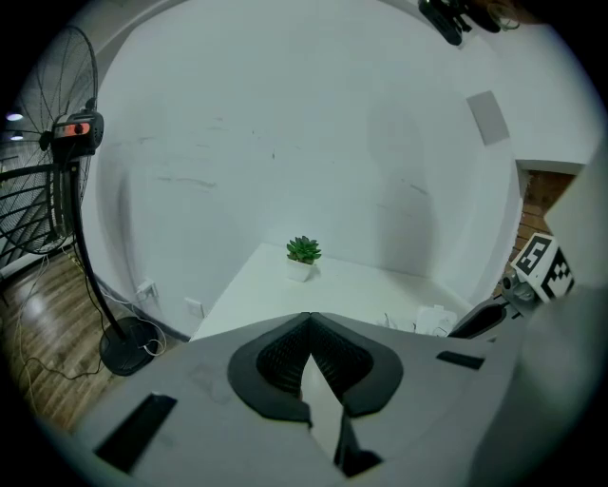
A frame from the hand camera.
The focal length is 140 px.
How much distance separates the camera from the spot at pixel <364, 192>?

Approximately 38.5 centimetres

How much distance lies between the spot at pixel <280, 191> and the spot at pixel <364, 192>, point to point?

Approximately 23.8 centimetres

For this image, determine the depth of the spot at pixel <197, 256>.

Approximately 42.4 centimetres

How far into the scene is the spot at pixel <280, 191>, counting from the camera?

Approximately 37.9 centimetres

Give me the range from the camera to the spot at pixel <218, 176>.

Approximately 35.5 centimetres

